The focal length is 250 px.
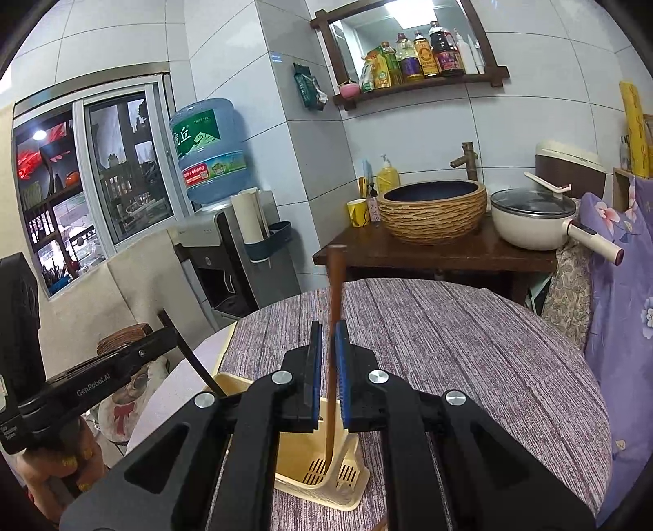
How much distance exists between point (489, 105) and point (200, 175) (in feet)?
3.648

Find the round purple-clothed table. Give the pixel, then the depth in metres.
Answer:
(469, 339), 0.354 metres

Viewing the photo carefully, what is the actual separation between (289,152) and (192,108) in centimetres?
39.5

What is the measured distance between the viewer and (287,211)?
36.68 inches

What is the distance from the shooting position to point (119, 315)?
69.2cm

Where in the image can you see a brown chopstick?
(335, 286)

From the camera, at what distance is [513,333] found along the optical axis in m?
0.325

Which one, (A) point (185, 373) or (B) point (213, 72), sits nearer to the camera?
(A) point (185, 373)

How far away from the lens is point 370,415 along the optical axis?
62mm

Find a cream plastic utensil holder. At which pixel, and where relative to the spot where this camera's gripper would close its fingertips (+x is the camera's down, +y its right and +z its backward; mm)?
(326, 476), offset (88, -1, 21)

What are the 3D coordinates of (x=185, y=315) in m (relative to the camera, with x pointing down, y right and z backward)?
(0.224, -0.611, -0.946)

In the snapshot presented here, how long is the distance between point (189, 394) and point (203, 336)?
2.357ft

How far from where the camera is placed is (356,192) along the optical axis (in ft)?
3.752

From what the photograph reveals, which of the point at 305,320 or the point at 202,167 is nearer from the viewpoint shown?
the point at 305,320

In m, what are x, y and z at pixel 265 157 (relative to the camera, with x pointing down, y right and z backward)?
(-0.399, -0.230, -0.859)

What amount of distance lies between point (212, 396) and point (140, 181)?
3.754 feet

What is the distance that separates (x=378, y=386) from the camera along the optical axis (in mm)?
70

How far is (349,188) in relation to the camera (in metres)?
1.097

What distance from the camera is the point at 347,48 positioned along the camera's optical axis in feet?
2.751

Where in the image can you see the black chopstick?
[191,355]

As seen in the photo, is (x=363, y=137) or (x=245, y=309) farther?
(x=363, y=137)
